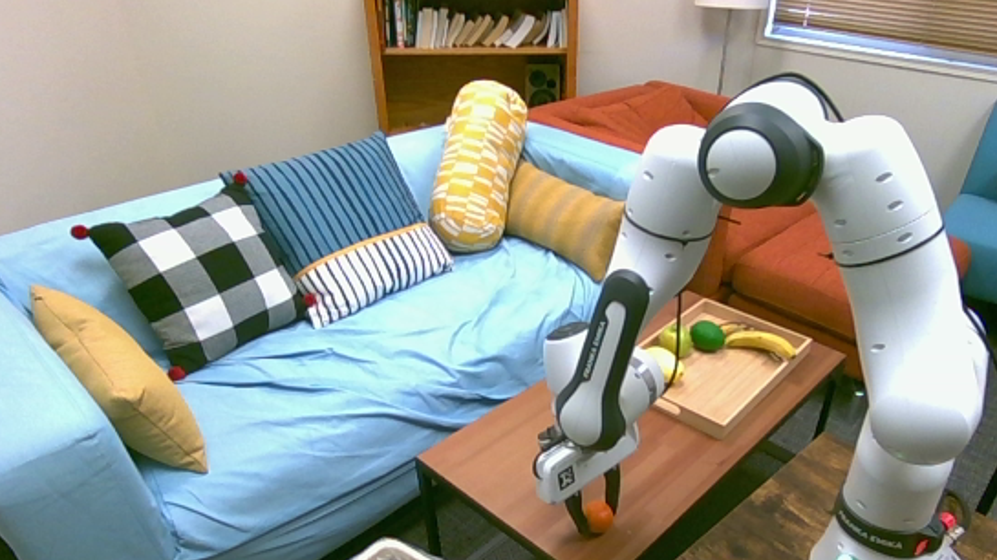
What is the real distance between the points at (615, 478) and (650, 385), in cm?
24.3
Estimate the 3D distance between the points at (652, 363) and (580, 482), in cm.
23.0
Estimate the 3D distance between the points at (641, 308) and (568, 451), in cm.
30.7
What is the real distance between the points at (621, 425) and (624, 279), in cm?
19.2
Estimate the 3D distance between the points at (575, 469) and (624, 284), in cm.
35.1
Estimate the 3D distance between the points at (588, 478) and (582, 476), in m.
0.013
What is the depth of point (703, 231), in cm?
85.8
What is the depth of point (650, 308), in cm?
87.6
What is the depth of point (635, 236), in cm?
87.4
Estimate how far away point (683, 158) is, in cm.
81.2
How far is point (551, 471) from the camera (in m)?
1.074
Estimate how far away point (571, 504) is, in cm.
113.8
